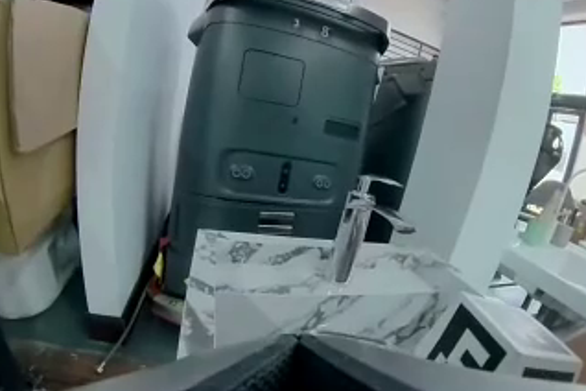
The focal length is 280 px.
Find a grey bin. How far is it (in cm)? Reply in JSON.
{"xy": [271, 107], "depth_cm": 68.3}
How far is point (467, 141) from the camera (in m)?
0.575
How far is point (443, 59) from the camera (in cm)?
65.8
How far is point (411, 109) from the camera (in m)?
0.979
